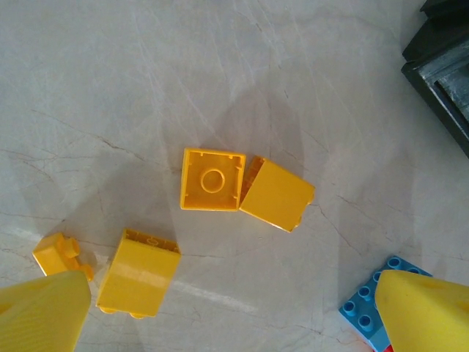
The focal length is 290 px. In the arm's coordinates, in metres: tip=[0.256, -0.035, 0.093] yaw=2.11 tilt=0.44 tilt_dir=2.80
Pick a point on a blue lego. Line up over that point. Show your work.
Blue lego: pixel (359, 309)
Going straight down, the gripper lands at: (185, 215)
Gap right in the image ≈ 0.124 m
Gap up in the image ≈ -0.083 m
Image right, in the arm's axes = (cos(yaw), sin(yaw)) = (cos(2.11), sin(2.11)) = (-0.513, 0.858)
Image up, in the arm's axes = (-sin(yaw), cos(yaw)) = (-0.858, -0.513)
Move = gap right × image right + gap up × image up = 0.124 × (-0.513, 0.858) + (-0.083) × (-0.858, -0.513) = (0.008, 0.149) m
Target = tip + move = (0.256, -0.035) + (0.008, 0.149) = (0.264, 0.114) m
Distance to move = √(0.008² + 0.149²) = 0.149 m
Lined up already (within 0.02 m)? 0.149 ≥ 0.02, so no
